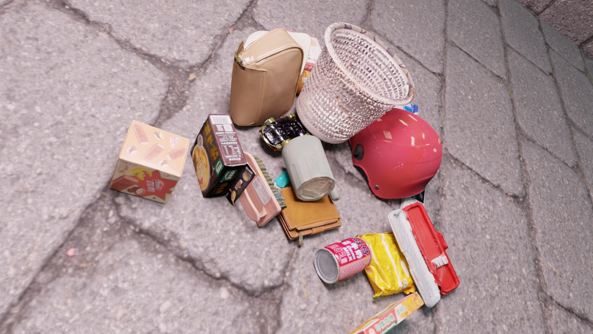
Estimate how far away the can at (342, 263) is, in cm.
78.9
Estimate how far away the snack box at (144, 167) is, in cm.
68.5
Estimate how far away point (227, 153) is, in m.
0.72
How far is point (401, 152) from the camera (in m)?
0.92
